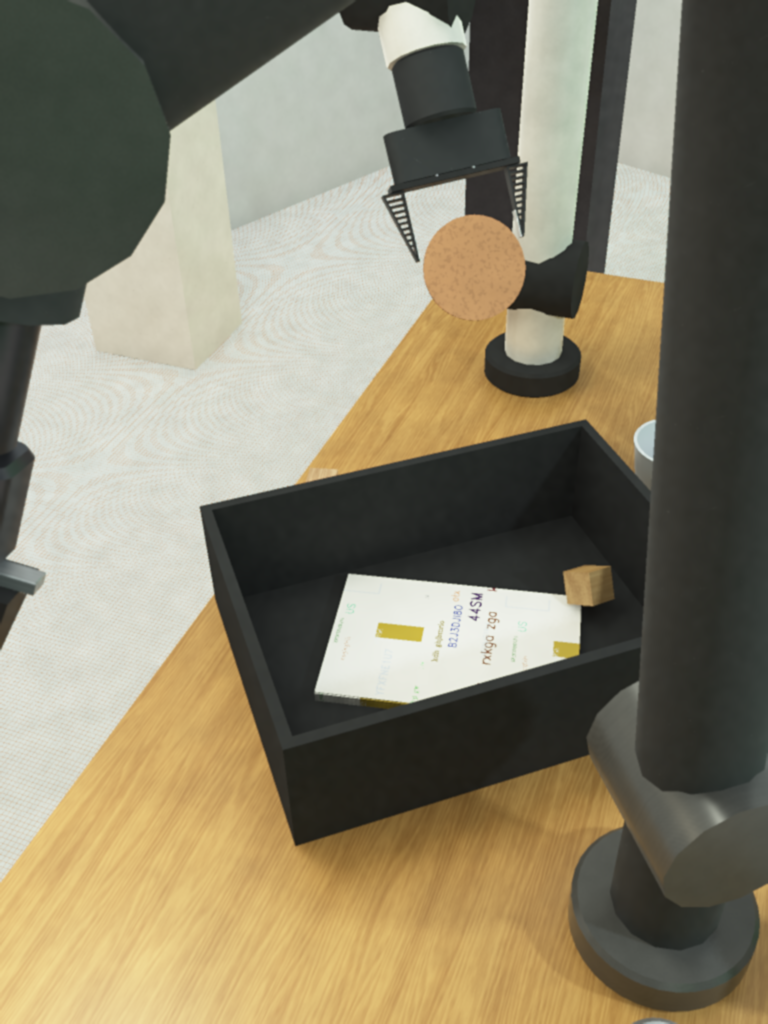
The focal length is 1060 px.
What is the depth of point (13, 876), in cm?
82.0
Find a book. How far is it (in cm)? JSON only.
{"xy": [437, 639], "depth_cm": 98.8}
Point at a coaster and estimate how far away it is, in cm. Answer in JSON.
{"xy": [474, 267], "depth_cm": 95.9}
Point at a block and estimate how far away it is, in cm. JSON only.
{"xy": [588, 585], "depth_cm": 99.1}
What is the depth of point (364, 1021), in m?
0.727
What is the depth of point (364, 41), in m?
3.888
